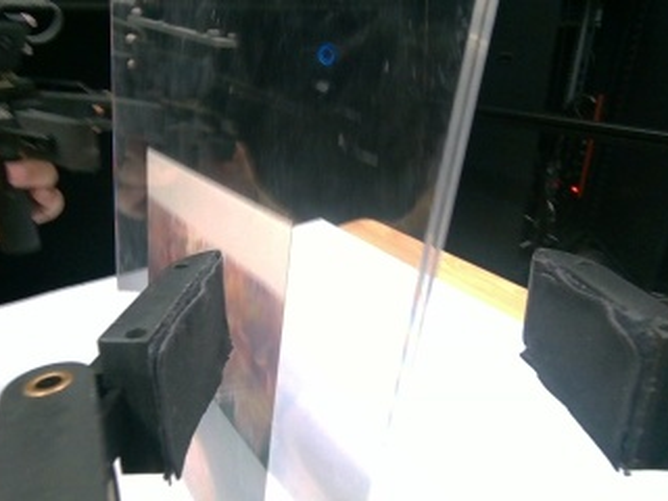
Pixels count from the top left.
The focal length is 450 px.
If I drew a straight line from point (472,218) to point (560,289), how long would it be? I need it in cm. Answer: roughly 175.7cm
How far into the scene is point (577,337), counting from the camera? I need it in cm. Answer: Looks like 8.4cm.
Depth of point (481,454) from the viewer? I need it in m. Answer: That's 0.342m.
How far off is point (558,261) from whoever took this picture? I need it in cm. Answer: Close to 9.2cm.
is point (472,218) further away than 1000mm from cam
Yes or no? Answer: yes
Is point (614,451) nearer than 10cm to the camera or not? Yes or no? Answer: yes
